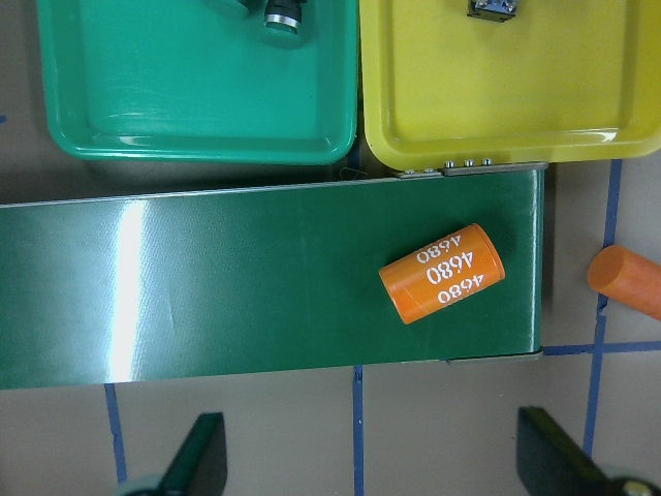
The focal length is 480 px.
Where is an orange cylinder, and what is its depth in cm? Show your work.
Location: (460, 264)
Edge pixels: (391, 297), (493, 249)
Span in pixels = sqrt((493 - 391)^2 + (297 - 249)^2) = 113 px
True span: about 8.3 cm
Distance from the camera = focal length * true span / span in pixels = 480 * 8.3 / 113 = 35.3 cm
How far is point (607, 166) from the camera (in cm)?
43.2
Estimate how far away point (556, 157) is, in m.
0.401
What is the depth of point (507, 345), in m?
0.393
